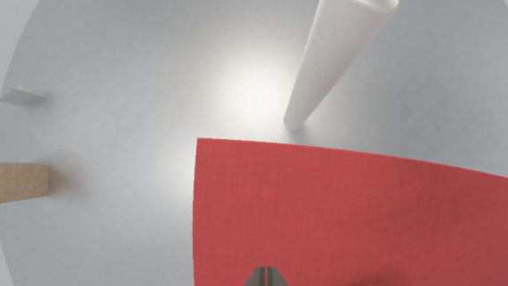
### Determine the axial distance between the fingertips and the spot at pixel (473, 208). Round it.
I'd say 0.07 m.

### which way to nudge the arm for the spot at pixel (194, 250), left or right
Left!

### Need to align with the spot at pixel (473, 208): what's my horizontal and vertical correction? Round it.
Just 0.27 m to the right and 0.00 m up.

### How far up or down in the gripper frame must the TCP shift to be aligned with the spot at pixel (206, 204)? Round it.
0.02 m up.

